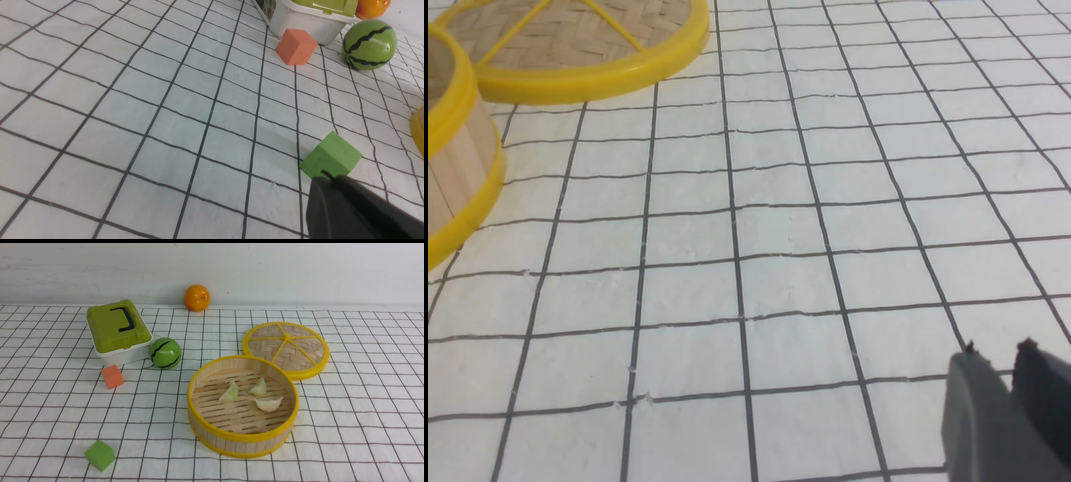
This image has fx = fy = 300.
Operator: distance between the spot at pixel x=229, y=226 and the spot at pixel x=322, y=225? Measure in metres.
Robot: 0.139
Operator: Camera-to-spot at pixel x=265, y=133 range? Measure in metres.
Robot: 0.310
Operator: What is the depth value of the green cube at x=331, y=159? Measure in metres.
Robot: 0.258
